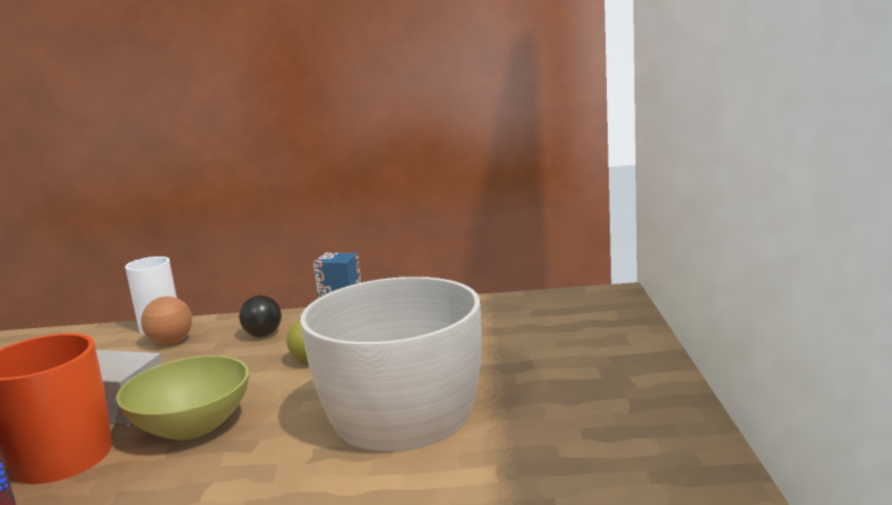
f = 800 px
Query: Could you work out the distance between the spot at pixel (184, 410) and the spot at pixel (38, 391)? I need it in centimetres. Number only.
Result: 9.3
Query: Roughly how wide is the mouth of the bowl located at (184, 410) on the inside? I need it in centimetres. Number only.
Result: 9.1
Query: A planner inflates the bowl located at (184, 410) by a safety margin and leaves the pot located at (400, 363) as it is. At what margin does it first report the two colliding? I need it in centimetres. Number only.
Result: 5.2
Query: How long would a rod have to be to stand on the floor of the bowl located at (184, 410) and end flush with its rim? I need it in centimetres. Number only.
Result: 3.4
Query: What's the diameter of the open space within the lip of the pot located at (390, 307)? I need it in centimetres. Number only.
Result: 12.1
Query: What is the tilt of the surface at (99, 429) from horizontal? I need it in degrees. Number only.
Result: 86
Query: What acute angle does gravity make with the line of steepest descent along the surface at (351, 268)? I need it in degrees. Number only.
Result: 1
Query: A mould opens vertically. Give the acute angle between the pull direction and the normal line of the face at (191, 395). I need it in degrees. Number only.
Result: 44
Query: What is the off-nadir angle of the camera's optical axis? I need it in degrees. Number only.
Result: 73
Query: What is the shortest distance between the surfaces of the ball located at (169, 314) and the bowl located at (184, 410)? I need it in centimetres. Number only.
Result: 11.5
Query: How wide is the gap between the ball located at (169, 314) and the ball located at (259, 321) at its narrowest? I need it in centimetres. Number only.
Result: 4.7
